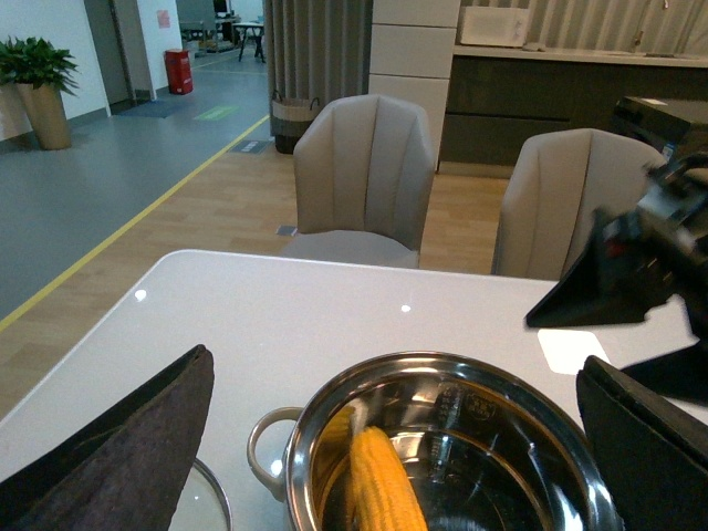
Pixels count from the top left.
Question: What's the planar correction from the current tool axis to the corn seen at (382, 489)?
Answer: Shift 0.5 in to the right and 9.0 in down.

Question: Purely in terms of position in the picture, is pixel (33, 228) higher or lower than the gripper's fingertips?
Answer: In the picture, pixel (33, 228) appears higher than the gripper's fingertips.

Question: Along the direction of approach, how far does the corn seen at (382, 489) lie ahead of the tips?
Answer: 4.8 in or so.

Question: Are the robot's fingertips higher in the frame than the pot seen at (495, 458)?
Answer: Yep.

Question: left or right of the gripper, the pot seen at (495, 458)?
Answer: Confirmed: right.

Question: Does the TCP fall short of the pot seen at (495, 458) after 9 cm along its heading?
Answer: yep

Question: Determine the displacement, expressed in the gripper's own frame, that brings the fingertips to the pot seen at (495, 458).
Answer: In the gripper's own frame, the offset from the fingertips to the pot seen at (495, 458) is 4.8 in to the right, 11.1 in down and 7.4 in forward.

